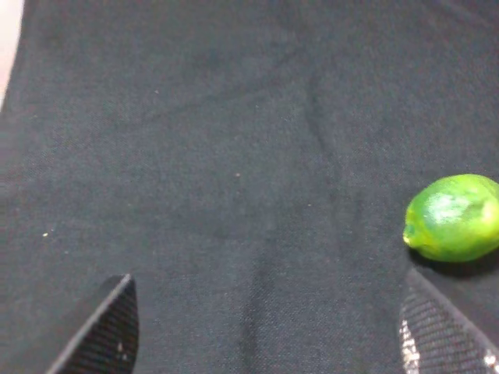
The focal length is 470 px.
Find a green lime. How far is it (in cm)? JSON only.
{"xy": [454, 217], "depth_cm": 34.5}
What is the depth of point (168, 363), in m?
0.343
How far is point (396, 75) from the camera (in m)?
0.489
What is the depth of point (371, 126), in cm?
45.5
